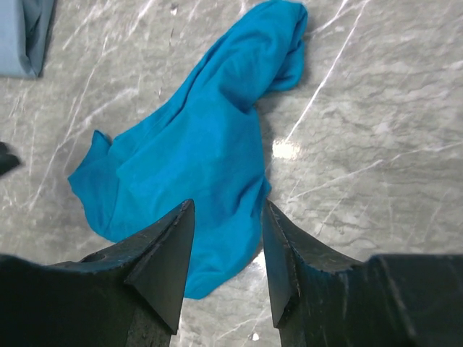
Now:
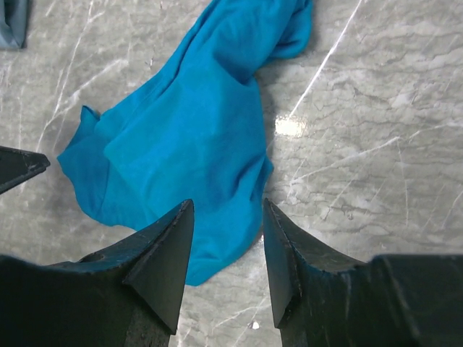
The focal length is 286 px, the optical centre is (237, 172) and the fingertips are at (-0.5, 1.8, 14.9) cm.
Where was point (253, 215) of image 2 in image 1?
[253, 230]
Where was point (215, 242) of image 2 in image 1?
[219, 255]
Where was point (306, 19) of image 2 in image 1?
[299, 58]
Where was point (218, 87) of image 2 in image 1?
[222, 115]
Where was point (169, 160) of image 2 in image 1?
[177, 180]
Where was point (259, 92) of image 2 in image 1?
[258, 120]
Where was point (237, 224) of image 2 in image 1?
[239, 239]
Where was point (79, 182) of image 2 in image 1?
[88, 201]
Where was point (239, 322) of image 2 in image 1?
[239, 334]
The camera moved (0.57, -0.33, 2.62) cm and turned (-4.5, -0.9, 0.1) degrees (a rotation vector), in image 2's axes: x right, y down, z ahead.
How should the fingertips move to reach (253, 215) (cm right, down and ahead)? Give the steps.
Match in image 1: (253, 230)
Lens distortion: small
Corrected for the turn = (253, 230) rotated by (4.5, 0.9, -0.1) degrees = (257, 207)
Parallax in y = 207 − 215 = -8 px, too small to triangulate
Estimated depth ≈ 23.7 cm
Right of the camera = (x − centre x) × depth ÷ focal length = (253 − 237) × 23.7 ÷ 286 = 1.3 cm
Down from the camera = (y − centre y) × depth ÷ focal length = (215 − 172) × 23.7 ÷ 286 = 3.6 cm
From the fingertips = (right, down, depth) − fingertips = (1.3, 3.6, 23.7) − (-0.5, 1.8, 14.9) = (1.8, 1.8, 8.8) cm
Between the fingers? no
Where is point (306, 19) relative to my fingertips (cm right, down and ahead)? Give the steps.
Match in image 1: (299, 58)
Lens distortion: small, but the parallax is too slight for a reliable depth
Estimated depth ≈ 23.4 cm
Right of the camera = (x − centre x) × depth ÷ focal length = (306 − 237) × 23.4 ÷ 286 = 5.6 cm
Down from the camera = (y − centre y) × depth ÷ focal length = (19 − 172) × 23.4 ÷ 286 = -12.5 cm
From the fingertips = (right, down, depth) − fingertips = (5.6, -12.5, 23.4) − (-0.5, 1.8, 14.9) = (6.1, -14.3, 8.5) cm
Between the fingers? no
